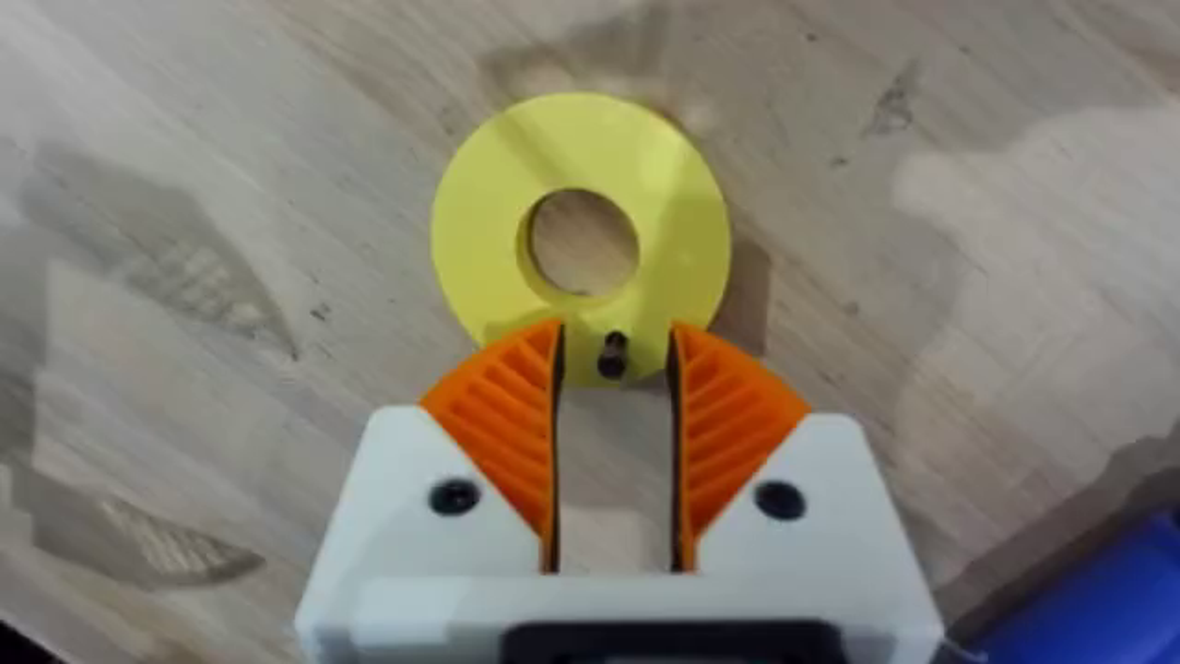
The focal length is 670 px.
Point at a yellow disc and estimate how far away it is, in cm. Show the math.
Pixel: (566, 141)
Edges: (446, 173), (720, 296)
Apparent size = sqrt((720 - 446)**2 + (296 - 173)**2) = 300 px
Real size ~ 9.0 cm
Distance = focal length * real size / apparent size = 670 * 9.0 / 300 = 20.1 cm
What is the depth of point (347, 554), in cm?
12.6
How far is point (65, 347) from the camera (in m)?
0.26
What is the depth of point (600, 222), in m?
0.21
